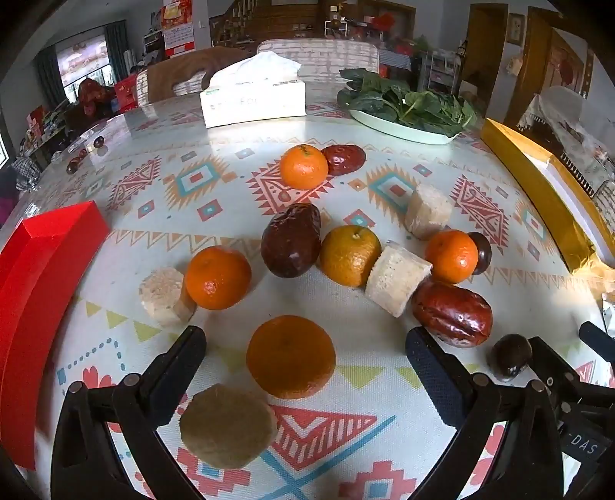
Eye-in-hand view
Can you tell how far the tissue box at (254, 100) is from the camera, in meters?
0.251m.
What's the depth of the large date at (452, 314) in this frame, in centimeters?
9.3cm.
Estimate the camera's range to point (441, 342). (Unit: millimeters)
110mm.
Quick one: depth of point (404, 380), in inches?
4.0in.
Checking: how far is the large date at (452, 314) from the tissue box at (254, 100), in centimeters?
31.1cm.
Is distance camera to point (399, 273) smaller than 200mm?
Yep.
